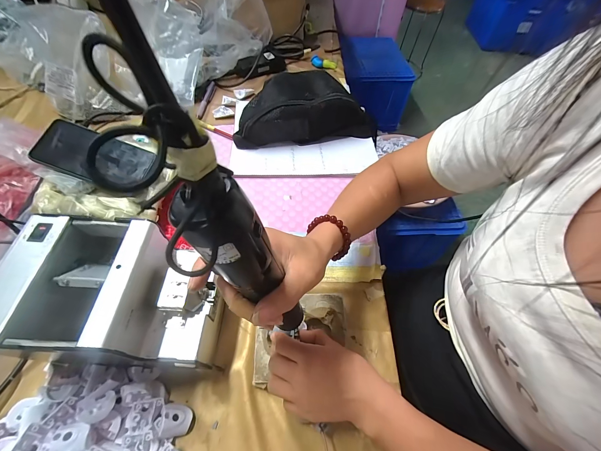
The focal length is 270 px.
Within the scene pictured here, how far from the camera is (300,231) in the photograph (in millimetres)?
456

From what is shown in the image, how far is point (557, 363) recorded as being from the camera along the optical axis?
0.19 m

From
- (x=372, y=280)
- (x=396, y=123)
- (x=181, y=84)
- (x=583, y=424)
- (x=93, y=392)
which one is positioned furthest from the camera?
(x=396, y=123)

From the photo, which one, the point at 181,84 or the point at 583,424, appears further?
the point at 181,84

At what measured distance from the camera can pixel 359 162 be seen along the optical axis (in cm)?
53.8

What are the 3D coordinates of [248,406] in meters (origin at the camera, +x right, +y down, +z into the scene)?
(-0.061, 0.212, 0.316)

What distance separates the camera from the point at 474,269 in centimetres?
24.3

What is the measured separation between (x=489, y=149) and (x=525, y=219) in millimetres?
69

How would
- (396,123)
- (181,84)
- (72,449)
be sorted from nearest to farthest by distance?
(72,449), (181,84), (396,123)

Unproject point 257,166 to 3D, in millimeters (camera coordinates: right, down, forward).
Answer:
(-86, -118, 540)

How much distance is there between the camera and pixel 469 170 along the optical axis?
0.27 metres

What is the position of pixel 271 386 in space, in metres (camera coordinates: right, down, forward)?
(-0.029, 0.164, 0.275)

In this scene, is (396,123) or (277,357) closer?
(277,357)

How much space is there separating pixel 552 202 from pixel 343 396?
0.775 ft

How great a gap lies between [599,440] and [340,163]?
0.46 metres

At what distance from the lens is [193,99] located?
1.930 feet

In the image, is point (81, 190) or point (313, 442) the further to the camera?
point (81, 190)

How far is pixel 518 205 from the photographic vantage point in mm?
223

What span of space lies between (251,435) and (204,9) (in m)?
0.97

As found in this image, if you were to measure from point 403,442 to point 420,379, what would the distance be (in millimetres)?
125

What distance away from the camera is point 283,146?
56.3 centimetres

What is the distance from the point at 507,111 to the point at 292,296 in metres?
0.23

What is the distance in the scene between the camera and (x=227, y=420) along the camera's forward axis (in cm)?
30.9
